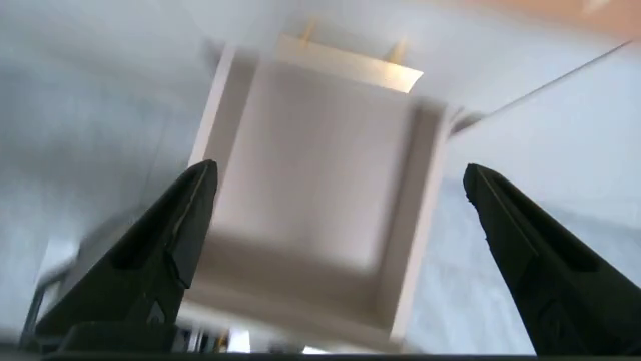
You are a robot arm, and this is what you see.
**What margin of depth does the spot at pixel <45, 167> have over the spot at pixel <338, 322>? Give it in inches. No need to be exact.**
Approximately 18 inches.

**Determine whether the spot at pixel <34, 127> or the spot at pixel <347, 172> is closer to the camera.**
It looks like the spot at pixel <347, 172> is nearer.

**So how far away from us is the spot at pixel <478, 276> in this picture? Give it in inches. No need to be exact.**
It's 36 inches away.

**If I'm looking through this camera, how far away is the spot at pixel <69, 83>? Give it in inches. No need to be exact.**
Close to 37 inches.

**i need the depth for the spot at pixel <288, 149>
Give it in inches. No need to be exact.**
The depth is 24 inches.

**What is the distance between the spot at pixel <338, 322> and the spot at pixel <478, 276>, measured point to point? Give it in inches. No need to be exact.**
24 inches or so.

